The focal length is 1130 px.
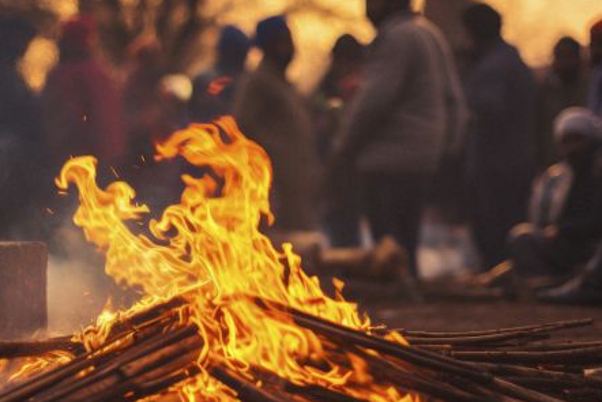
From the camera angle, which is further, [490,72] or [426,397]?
[490,72]

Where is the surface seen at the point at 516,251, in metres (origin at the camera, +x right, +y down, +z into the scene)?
(2.10, 0.49, 10.98)

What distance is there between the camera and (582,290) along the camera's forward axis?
9.06 m

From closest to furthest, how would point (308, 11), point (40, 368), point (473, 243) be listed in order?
point (40, 368) → point (473, 243) → point (308, 11)

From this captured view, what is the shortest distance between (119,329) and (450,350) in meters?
1.36

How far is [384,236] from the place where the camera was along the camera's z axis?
9.82 meters

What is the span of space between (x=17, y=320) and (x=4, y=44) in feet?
20.7

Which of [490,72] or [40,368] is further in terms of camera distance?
[490,72]

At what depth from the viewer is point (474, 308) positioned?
9107 millimetres

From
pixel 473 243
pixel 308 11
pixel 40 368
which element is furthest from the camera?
pixel 308 11

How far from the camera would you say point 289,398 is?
3847 millimetres

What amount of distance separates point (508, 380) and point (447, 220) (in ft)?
34.4

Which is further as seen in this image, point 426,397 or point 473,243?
point 473,243

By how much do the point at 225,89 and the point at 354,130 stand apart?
212 cm

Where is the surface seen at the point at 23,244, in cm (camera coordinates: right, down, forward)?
(-125, 20, 507)

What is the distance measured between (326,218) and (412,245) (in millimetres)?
3338

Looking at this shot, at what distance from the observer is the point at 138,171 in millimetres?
11127

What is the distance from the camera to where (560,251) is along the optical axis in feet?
34.5

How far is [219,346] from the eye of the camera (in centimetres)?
418

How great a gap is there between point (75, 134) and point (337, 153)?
2458 millimetres

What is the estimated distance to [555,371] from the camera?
16.3ft

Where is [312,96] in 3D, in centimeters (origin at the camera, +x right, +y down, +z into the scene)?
(15, -132, 1420)

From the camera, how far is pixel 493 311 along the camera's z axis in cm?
881
